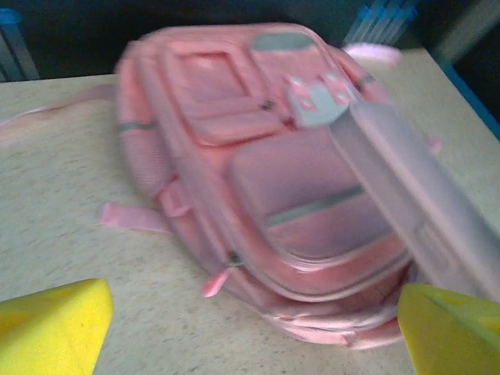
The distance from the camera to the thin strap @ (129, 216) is 0.338 m.
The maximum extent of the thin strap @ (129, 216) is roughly 0.072 m.
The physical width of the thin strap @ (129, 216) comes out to 0.025 m.
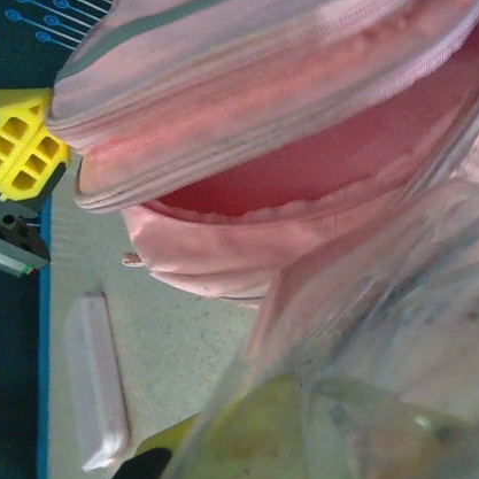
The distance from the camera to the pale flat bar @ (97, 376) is 0.511 m.
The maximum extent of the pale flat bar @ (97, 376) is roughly 0.206 m.
